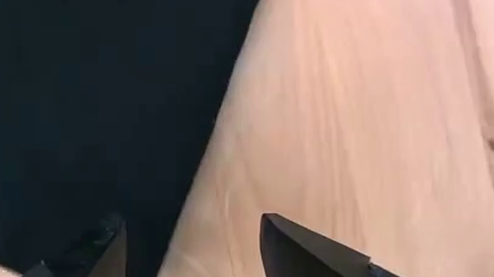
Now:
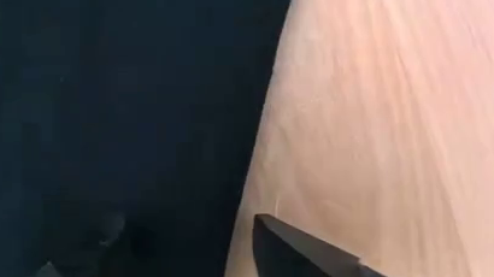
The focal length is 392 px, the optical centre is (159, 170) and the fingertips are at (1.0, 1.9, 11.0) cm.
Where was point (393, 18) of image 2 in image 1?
[327, 54]
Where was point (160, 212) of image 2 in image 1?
[134, 186]
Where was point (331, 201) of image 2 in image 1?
[270, 190]
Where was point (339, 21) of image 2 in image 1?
[286, 52]
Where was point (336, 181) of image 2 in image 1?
[275, 176]
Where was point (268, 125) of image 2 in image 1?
[226, 128]
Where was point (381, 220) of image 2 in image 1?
[305, 208]
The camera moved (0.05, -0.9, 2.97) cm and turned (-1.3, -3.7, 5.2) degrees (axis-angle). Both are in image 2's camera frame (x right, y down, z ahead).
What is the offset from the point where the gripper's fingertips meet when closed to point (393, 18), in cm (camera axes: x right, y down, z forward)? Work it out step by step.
Match in image 1: (327, 54)
Lens distortion: small
Corrected for the turn = (327, 54) rotated by (1.3, 3.7, -5.2) degrees = (347, 24)
Disparity in x = 347 - 393 = -46 px
Pixels from centre = 347 - 159 = 188 px
Depth = (focal length × move right - pixels from centre × move ahead) / disparity = (392 × 0.05 - 188 × 2.97) / (-46) = (19.6 - 558.36) / (-46) = -538.76 / (-46) = 11.7 cm
Right of the camera = (x - centre x) × depth / focal length = (393 - 159) × 11.7 / 392 = 7.0 cm
Down from the camera = (y - centre y) × depth / focal length = (18 - 170) × 11.7 / 392 = -4.5 cm
From the fingertips = (right, down, depth) - fingertips = (7.0, -4.5, 11.7) - (1.0, 1.9, 11.0) = (6.0, -6.4, 0.7) cm
Between the fingers? no
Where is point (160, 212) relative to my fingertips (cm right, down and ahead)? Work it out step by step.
Match in image 1: (134, 186)
Lens distortion: small
Corrected for the turn = (134, 186) rotated by (1.3, 3.7, -5.2) degrees = (160, 178)
Disparity in y = 178 - 212 = -34 px
Pixels from centre = 178 - 170 = 8 px
Depth = (focal length × move down - pixels from centre × move ahead) / disparity = (392 × (-0.9) - 8 × 2.97) / (-34) = (-352.8 - 23.76) / (-34) = -376.56 / (-34) = 11.1 cm
Right of the camera = (x - centre x) × depth / focal length = (160 - 159) × 11.1 / 392 = 0.0 cm
Down from the camera = (y - centre y) × depth / focal length = (212 - 170) × 11.1 / 392 = 1.2 cm
From the fingertips = (right, down, depth) - fingertips = (0.0, 1.2, 11.1) - (1.0, 1.9, 11.0) = (-1.0, -0.7, 0.1) cm
Between the fingers? yes
